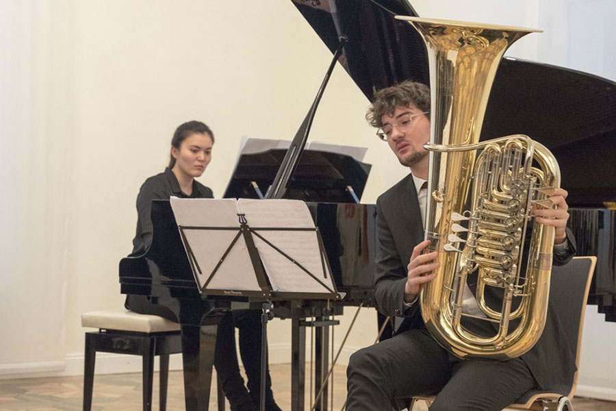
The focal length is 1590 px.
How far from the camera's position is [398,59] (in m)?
6.74

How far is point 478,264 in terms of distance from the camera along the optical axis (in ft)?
13.3

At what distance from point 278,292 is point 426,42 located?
1.56 metres

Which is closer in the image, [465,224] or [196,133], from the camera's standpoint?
[465,224]

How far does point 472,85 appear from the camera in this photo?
4121 millimetres

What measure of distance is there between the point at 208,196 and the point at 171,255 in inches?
75.0

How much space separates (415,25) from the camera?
4.11m

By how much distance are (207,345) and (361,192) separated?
213 centimetres

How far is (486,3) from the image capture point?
37.3ft

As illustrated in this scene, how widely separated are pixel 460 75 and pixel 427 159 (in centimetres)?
92

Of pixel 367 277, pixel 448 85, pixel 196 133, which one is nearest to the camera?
pixel 448 85

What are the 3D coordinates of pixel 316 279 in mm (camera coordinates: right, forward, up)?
(28, 5262, -243)

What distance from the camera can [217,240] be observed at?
547 centimetres

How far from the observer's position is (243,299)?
621 cm

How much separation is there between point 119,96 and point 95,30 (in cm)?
52

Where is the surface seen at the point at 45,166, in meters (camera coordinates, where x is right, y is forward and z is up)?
(-1.78, 10.81, 0.27)

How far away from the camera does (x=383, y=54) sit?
22.3 ft

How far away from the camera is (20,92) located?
10.6m

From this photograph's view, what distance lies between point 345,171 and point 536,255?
172 inches

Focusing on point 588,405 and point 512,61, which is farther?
point 588,405

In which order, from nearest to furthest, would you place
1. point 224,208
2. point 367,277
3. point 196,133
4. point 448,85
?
point 448,85, point 224,208, point 367,277, point 196,133

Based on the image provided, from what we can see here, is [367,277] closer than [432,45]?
No

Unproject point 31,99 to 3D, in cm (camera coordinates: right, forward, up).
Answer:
(-185, 1066, 71)
